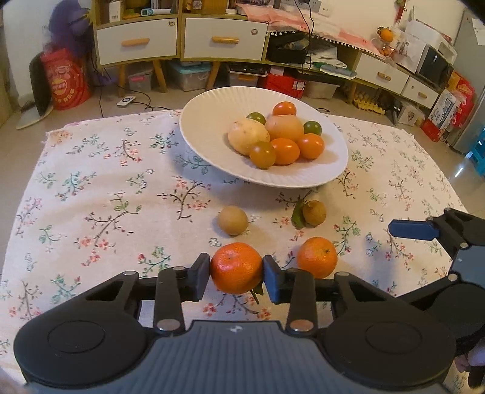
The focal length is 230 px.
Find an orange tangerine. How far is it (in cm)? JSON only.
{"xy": [235, 267], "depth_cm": 13.8}
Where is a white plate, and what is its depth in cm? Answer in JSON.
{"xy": [206, 121], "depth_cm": 27.0}
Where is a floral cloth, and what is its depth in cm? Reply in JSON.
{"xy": [90, 188], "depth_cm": 21.4}
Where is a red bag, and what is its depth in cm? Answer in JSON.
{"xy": [65, 81], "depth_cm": 75.2}
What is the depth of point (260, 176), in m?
0.212
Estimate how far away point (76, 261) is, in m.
0.168
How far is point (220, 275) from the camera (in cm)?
14.0
